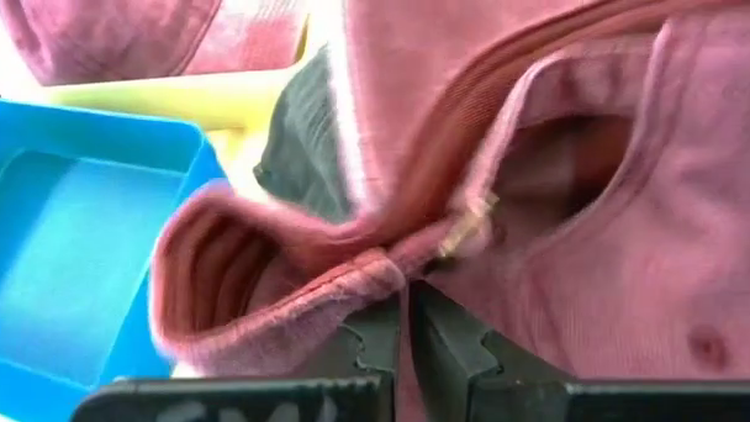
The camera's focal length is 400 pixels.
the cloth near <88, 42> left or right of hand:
left
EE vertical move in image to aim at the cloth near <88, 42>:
up
